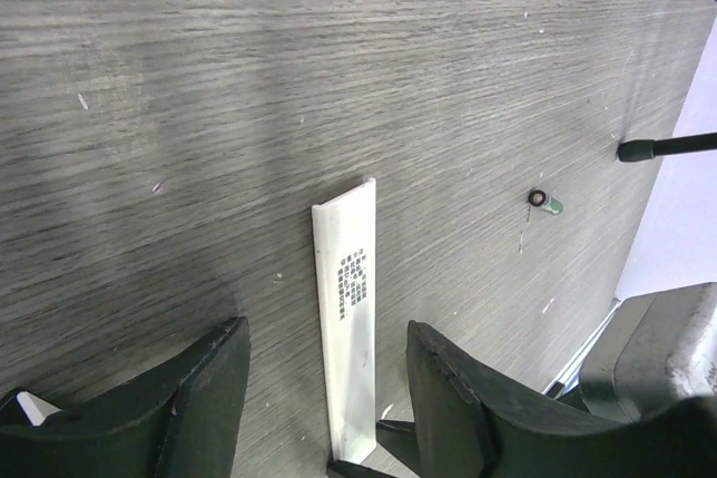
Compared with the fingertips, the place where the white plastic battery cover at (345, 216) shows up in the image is higher.
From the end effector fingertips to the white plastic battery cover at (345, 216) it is 40 millimetres.
